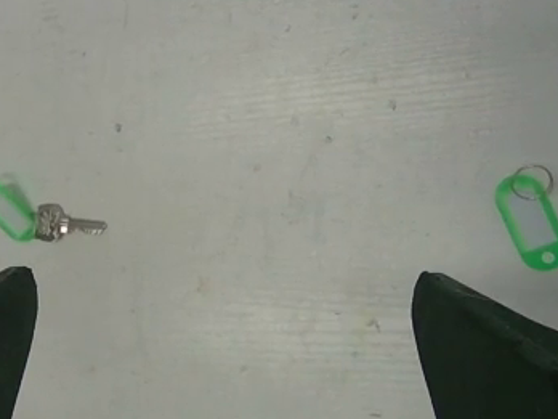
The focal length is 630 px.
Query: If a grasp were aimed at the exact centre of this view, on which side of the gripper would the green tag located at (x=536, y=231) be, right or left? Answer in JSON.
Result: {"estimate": "right"}
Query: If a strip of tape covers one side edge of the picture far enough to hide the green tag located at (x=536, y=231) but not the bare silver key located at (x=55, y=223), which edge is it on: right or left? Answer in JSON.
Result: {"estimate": "right"}
